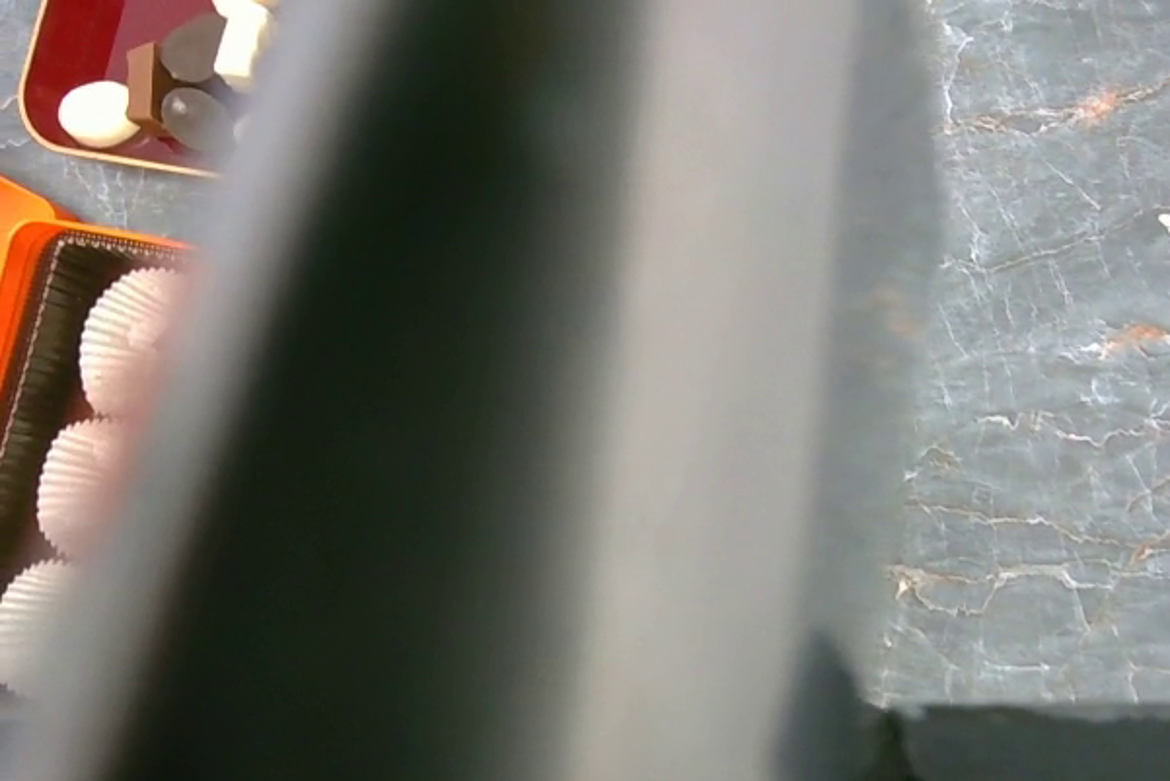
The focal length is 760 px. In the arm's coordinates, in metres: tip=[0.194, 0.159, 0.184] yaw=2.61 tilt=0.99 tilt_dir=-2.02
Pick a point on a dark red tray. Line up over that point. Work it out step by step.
Dark red tray: at (84, 34)
Going straight down, the gripper lands at: (664, 563)
Error right in the image ≈ -0.274 m
Error up in the image ≈ 0.254 m
Image right, in the arm's axes = (cos(yaw), sin(yaw)) = (cos(2.61), sin(2.61)) = (-0.862, 0.507)
Image up, in the arm's axes = (-sin(yaw), cos(yaw)) = (-0.507, -0.862)
Move = error right · image right + error up · image up = -0.274 · (-0.862, 0.507) + 0.254 · (-0.507, -0.862) = (0.107, -0.358) m
Goal = tip + move = (0.194, 0.159) + (0.107, -0.358) = (0.301, -0.199) m
Length of the move = √(0.107² + (-0.358)²) = 0.374 m
Lined up to begin with (within 0.02 m)? 0.374 ≥ 0.02, so no
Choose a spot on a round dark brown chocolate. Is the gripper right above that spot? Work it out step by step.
Round dark brown chocolate: at (197, 117)
Going straight down, the gripper lands at: (664, 563)
Error right in the image ≈ -0.207 m
Error up in the image ≈ 0.202 m
Image right, in the arm's axes = (cos(yaw), sin(yaw)) = (cos(2.61), sin(2.61)) = (-0.862, 0.507)
Image up, in the arm's axes = (-sin(yaw), cos(yaw)) = (-0.507, -0.862)
Move = error right · image right + error up · image up = -0.207 · (-0.862, 0.507) + 0.202 · (-0.507, -0.862) = (0.076, -0.279) m
Goal = tip + move = (0.194, 0.159) + (0.076, -0.279) = (0.270, -0.120) m
Length of the move = √(0.076² + (-0.279)²) = 0.289 m
Lined up (within 0.02 m)? 0.289 ≥ 0.02, so no
